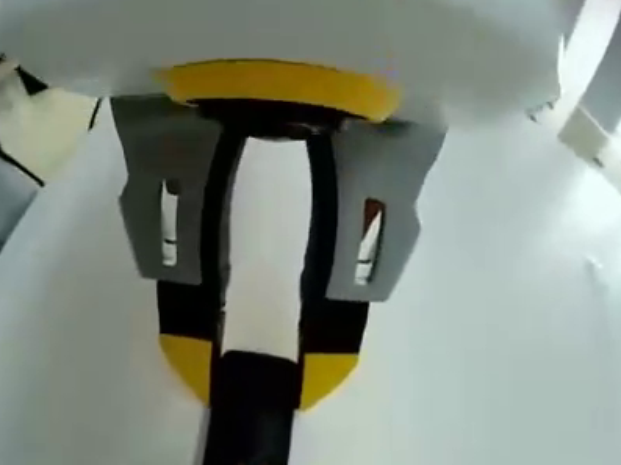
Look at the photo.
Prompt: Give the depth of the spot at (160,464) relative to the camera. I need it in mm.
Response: It's roughly 111 mm from the lens.

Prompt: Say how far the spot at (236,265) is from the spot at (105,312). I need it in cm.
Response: About 8.1 cm.

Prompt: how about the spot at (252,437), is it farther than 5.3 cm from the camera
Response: yep

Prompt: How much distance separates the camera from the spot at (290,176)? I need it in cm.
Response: The depth is 25.3 cm.

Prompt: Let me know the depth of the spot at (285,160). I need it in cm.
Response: The spot at (285,160) sits about 26.5 cm away.

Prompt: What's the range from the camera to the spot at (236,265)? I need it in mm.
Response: About 191 mm from the camera.

